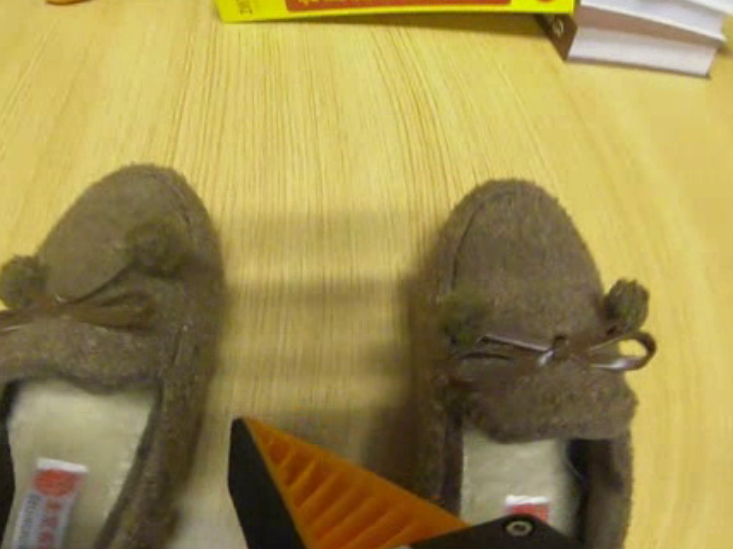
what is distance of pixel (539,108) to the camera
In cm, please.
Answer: 33.5 centimetres
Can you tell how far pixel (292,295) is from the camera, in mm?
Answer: 262 millimetres
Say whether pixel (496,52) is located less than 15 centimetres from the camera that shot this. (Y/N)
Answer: N
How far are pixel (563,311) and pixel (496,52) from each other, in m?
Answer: 0.255 metres
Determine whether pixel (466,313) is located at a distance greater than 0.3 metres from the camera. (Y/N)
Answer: N
